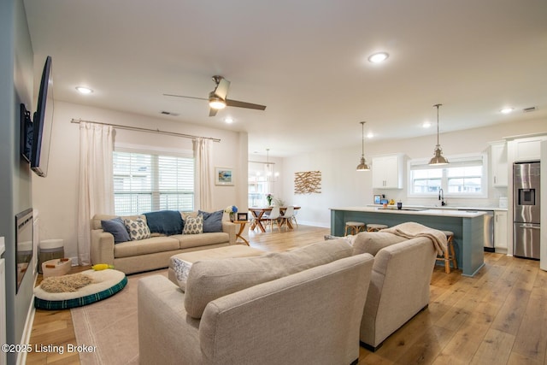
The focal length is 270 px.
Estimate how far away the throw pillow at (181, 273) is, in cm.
159.1
